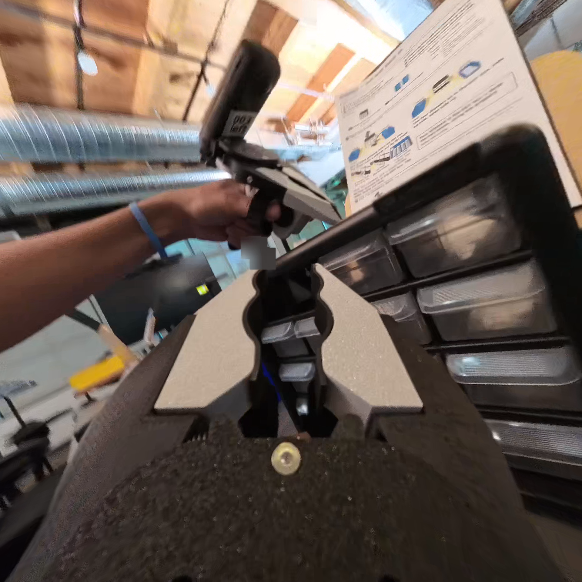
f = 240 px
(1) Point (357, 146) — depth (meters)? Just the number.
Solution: 0.52
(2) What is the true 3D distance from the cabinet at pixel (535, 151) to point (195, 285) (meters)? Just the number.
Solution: 4.24
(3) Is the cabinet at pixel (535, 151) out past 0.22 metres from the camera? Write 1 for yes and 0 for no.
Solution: 0
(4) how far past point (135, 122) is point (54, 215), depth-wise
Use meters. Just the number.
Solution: 0.91
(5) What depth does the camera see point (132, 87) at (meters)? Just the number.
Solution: 2.73
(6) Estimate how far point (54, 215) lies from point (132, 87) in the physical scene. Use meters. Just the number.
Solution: 2.17
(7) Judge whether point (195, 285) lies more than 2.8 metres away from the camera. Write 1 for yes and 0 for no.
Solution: 1
